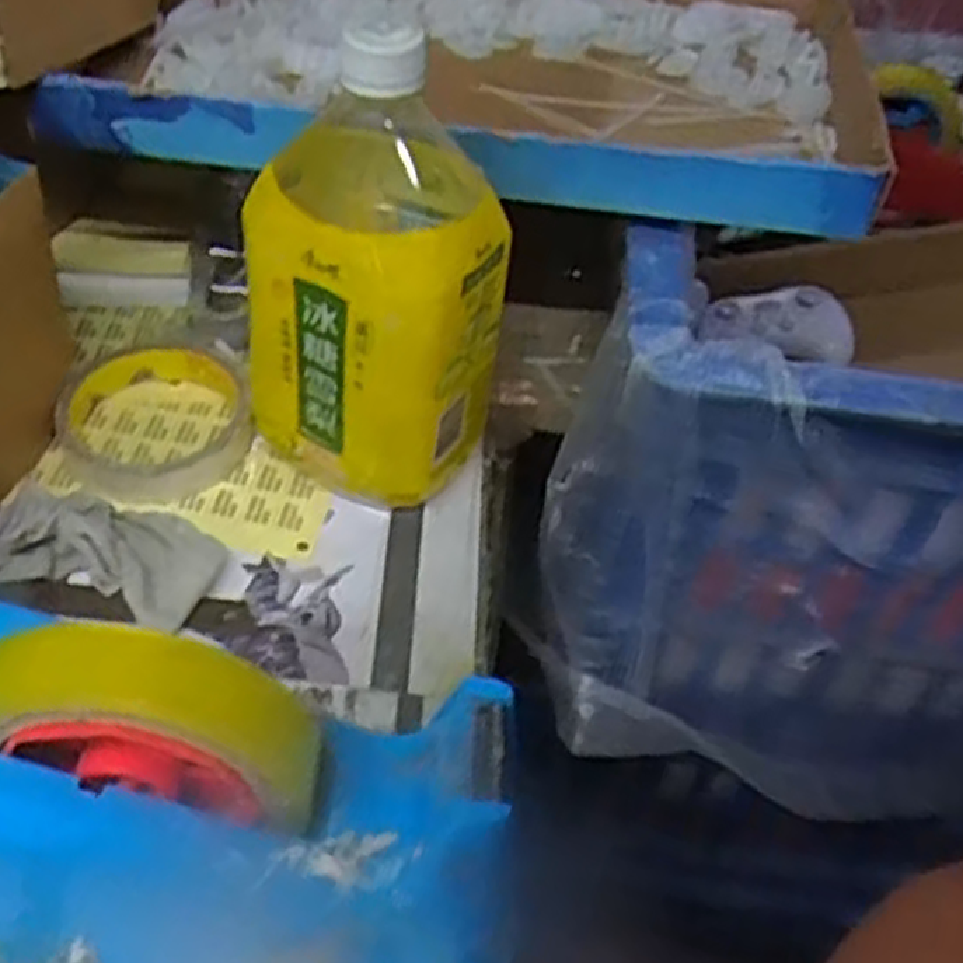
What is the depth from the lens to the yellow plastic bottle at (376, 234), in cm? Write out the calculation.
Opposite edges: (376, 20), (373, 503)
Physical span across the line of sight ≈ 19.6 cm
Span in the image = √((376 − 373)² + (503 − 20)²) = 483 px
Focal length ≈ 1100 px
Depth = focal length × physical span ÷ span in the image = 1100 × 19.6 ÷ 483 = 44.6 cm
